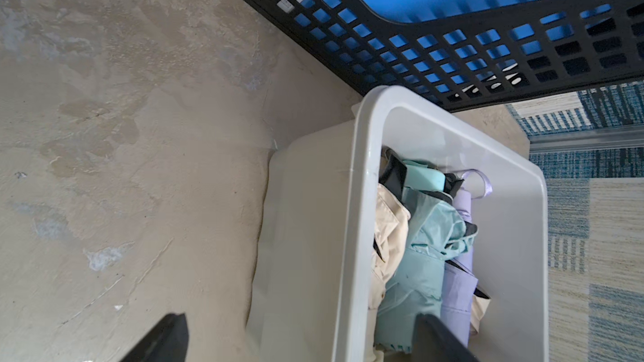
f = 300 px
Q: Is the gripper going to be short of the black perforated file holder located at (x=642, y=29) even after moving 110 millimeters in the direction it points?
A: Yes
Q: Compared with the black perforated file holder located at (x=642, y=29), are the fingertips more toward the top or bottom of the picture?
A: Bottom
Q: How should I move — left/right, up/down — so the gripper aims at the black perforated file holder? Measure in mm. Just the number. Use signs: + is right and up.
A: +235, +68
